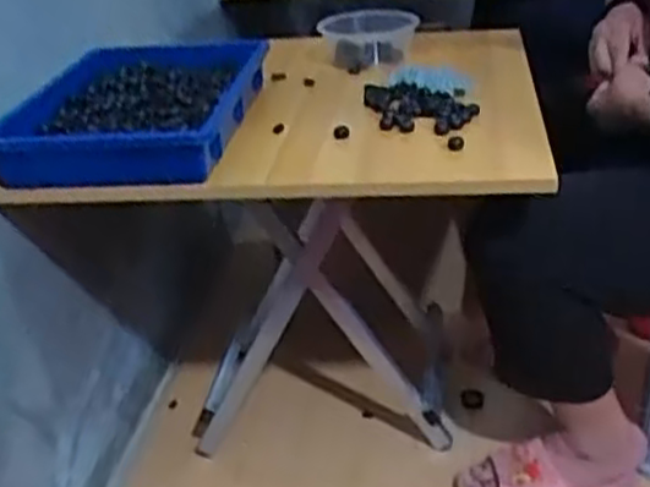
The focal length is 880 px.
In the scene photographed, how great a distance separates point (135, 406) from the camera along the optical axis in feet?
4.446

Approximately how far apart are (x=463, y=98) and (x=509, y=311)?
280 mm

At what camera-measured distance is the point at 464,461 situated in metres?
1.243

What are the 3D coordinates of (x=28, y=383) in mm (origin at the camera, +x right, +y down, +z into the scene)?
(-347, 164, 1043)

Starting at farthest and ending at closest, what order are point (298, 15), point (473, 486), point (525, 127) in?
point (298, 15) > point (473, 486) > point (525, 127)

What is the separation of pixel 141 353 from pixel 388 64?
57.7 cm

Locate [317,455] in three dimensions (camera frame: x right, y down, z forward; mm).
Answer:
(-11, 318, 1317)

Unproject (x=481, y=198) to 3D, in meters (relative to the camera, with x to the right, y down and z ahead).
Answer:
(0.161, -0.046, 0.898)

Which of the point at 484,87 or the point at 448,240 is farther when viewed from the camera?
the point at 448,240

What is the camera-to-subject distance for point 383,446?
4.297 ft

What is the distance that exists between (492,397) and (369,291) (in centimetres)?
25.3

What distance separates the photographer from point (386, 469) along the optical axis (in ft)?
4.190

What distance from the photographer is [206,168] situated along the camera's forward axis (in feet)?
2.974

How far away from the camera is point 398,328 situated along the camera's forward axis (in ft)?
4.712

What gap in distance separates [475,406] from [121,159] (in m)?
0.718

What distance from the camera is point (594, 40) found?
3.415ft

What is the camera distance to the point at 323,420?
4.430 ft

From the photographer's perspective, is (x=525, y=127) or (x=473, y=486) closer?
(x=525, y=127)

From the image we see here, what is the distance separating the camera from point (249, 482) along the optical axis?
1304 mm

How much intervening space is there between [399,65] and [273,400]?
0.543m

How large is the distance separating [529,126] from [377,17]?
1.271 feet

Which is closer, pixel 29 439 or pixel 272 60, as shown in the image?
pixel 29 439

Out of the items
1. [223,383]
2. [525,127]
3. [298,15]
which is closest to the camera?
[525,127]
